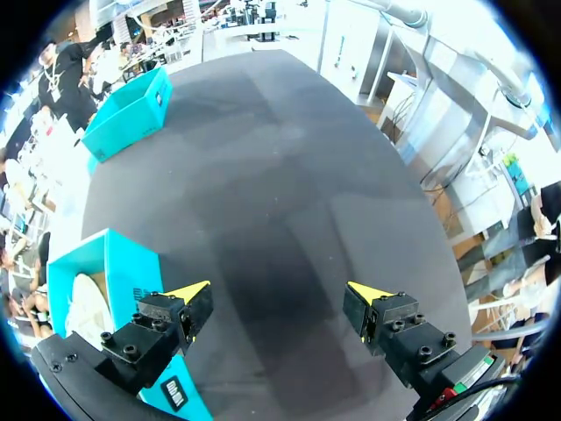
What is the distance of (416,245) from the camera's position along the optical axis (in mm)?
321

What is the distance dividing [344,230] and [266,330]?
0.228 metres

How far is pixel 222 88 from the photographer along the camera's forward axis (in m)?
0.559

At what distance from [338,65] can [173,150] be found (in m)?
3.361

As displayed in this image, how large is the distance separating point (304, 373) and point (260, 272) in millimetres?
201

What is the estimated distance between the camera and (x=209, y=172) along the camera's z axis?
1.271 ft

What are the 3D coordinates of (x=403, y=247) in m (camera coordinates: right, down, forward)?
(0.259, 0.069, 0.319)

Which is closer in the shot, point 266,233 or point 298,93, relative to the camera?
point 266,233

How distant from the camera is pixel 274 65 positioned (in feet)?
2.180

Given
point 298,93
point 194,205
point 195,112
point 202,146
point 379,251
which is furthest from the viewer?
point 298,93

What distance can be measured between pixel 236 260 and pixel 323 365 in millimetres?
245

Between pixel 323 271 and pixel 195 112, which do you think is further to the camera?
pixel 195 112

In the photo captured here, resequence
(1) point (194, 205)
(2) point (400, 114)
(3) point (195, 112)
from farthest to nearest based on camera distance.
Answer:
(2) point (400, 114)
(3) point (195, 112)
(1) point (194, 205)

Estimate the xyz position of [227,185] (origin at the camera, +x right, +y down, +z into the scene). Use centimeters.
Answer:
(-10.7, -6.1, 37.3)

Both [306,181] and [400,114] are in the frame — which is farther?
[400,114]

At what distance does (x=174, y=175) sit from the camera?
0.385 meters

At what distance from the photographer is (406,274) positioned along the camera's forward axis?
0.973ft

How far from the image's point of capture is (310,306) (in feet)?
0.914

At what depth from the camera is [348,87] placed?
6.248ft

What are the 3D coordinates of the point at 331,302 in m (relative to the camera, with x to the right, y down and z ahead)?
(0.089, 0.148, 0.281)

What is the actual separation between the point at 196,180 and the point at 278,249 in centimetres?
23.5

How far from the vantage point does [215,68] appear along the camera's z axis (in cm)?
66.8

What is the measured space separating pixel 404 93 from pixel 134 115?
1.397 metres
